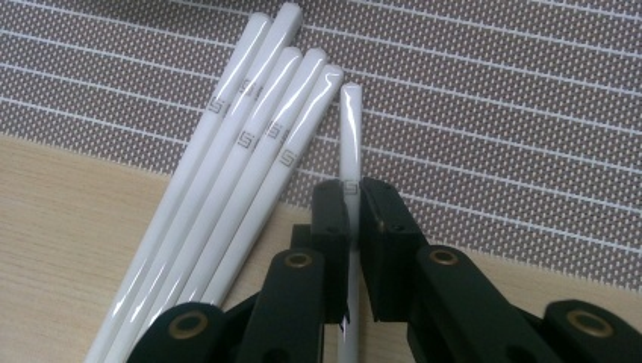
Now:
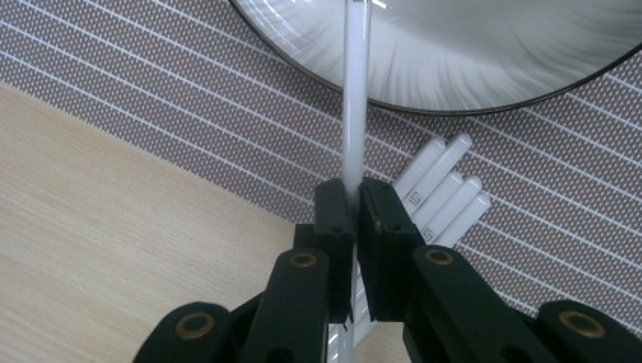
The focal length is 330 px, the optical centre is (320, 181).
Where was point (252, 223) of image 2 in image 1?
[78, 176]
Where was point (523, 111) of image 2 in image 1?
out of view
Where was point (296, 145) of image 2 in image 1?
[115, 70]
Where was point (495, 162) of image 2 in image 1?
[346, 33]
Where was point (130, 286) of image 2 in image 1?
out of view
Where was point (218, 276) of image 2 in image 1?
[44, 258]
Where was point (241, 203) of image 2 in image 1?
[62, 154]
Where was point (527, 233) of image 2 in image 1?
[411, 108]
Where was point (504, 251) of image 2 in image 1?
[391, 138]
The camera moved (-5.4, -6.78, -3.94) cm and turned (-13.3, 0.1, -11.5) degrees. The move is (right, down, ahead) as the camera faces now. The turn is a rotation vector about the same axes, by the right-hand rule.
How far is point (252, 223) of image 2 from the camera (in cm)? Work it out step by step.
Match in image 1: (78, 176)
Lens distortion: small
Without the rotation = (78, 176) rotated by (13.3, -0.1, 11.5) degrees = (79, 46)
Disparity in y = 46 - 223 = -177 px
Pixels from centre = 46 - 181 = -135 px
Depth = (focal length * move down - pixels from centre * move ahead) / disparity = (330 * (-6.78) - (-135) * (-3.94)) / (-177) = (-2237.4 - 531.9) / (-177) = -2769.3 / (-177) = 15.6 cm
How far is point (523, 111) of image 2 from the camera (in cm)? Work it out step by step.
Match in image 1: out of view, so can't triangulate
Depth by eye: about 13.8 cm
